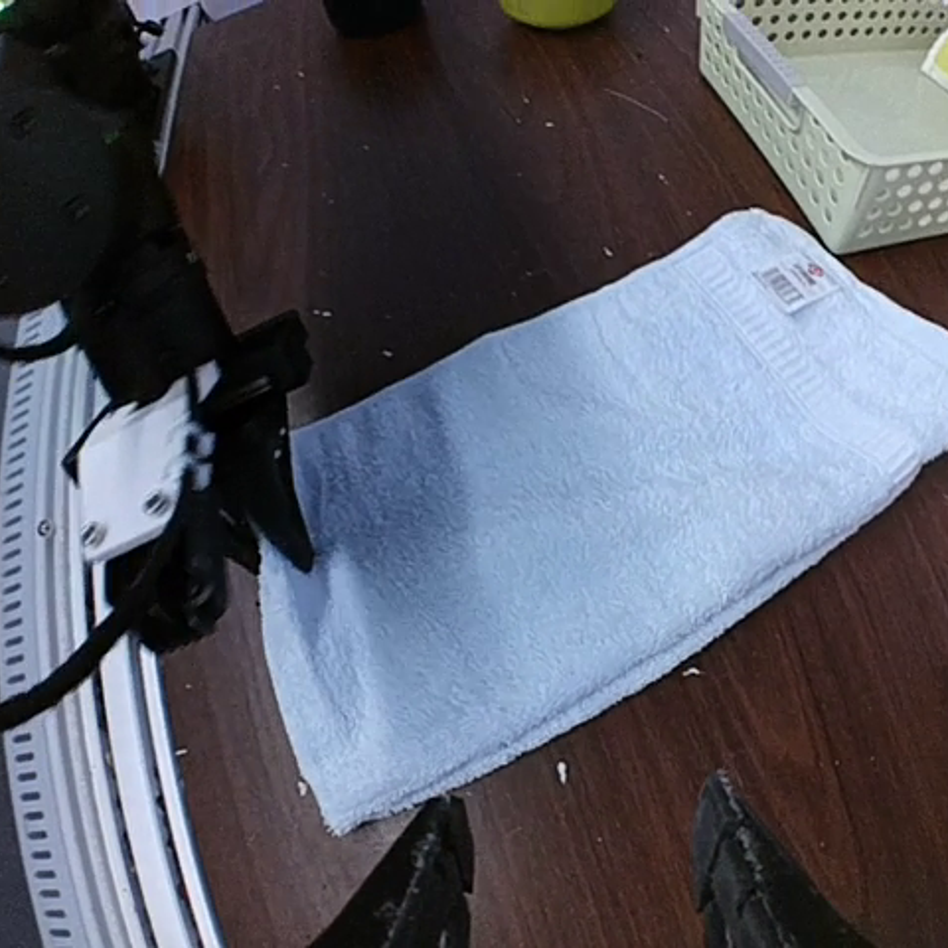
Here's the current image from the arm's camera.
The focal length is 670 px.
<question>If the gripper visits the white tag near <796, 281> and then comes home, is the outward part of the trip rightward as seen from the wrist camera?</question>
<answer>yes</answer>
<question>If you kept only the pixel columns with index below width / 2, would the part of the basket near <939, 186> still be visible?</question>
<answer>no</answer>
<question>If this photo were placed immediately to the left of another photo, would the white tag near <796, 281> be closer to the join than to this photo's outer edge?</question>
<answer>yes</answer>
